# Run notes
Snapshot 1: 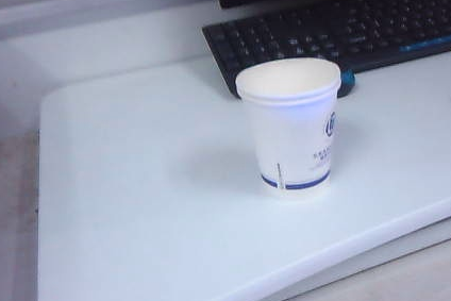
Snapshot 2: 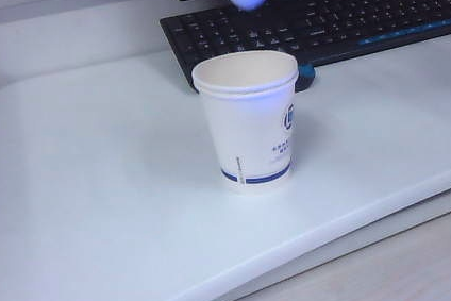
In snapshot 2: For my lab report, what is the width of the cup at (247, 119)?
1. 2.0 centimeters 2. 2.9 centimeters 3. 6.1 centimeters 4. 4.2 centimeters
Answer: 3
